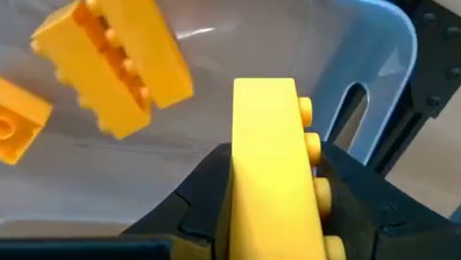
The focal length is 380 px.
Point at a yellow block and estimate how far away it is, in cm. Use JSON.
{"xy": [5, 118], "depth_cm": 18.6}
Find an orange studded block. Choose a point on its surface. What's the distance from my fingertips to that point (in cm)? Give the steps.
Where the fingertips would meet: at (272, 159), depth ≈ 10.9 cm
Orange studded block: at (106, 42), depth ≈ 17.6 cm
Ahead = object depth - fingertip depth = 17.6 - 10.9 = 6.7 cm
Right of the fingertips ≈ -7.1 cm
Down from the fingertips ≈ -4.3 cm
Distance = √(ahead² + right² + down²) = √(6.7² + (-7.1)² + (-4.3)²) = 10.7 cm
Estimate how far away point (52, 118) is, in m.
0.218
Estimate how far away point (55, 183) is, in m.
0.240
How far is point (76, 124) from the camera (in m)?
0.222
